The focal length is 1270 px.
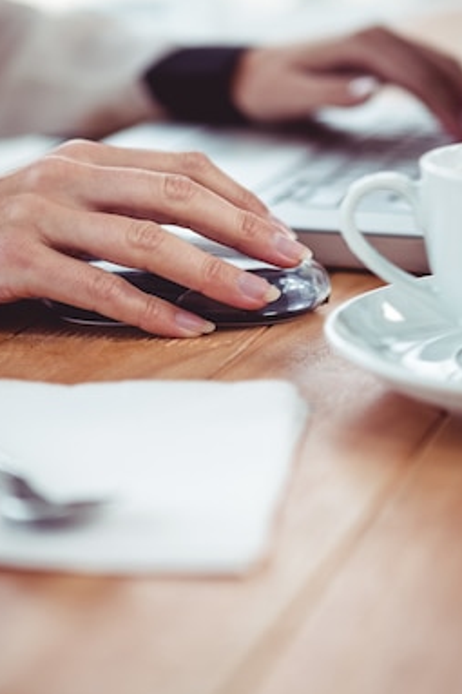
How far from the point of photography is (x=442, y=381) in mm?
519

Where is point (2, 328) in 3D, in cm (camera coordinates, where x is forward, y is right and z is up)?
(71, -13, 1)

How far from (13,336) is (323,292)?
175 millimetres

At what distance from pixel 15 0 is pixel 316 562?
116cm

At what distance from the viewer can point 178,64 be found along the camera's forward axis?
1247 millimetres

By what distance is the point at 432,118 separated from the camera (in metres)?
1.21

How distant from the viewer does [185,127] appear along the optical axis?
121 centimetres

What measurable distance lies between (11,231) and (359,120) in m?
0.58

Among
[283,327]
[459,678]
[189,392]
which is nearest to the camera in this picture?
[459,678]

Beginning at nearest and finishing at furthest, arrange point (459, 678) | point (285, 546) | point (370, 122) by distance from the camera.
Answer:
point (459, 678)
point (285, 546)
point (370, 122)

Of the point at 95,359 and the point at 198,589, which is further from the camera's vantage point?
the point at 95,359

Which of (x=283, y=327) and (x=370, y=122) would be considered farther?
(x=370, y=122)

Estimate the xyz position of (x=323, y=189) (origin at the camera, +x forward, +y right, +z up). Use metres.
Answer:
(0.88, 0.06, 0.11)

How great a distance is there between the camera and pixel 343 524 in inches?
18.2

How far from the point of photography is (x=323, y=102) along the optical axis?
3.84ft

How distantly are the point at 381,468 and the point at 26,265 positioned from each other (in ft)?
0.86

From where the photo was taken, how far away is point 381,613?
0.40 metres

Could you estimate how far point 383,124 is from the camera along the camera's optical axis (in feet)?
3.85

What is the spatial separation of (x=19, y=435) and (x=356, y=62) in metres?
0.74

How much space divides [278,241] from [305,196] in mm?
187

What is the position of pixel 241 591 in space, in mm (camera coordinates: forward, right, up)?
(412, 4, -79)

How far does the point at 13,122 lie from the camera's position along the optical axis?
1.43 metres

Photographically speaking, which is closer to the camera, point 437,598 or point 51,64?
point 437,598
